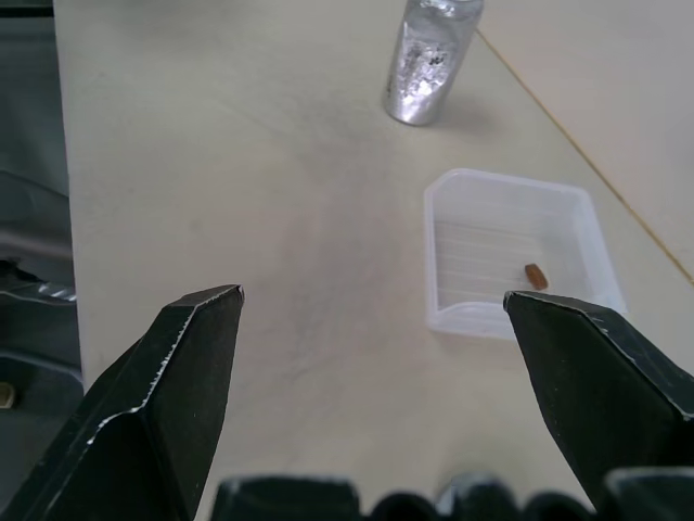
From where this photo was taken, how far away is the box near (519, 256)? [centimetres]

29.3 centimetres

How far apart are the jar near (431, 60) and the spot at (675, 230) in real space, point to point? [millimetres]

231 millimetres

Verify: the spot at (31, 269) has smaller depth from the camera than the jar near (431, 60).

No

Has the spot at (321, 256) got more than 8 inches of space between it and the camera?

Yes

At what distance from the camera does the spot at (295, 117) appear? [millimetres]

335 millimetres

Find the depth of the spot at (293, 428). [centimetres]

21.2 centimetres

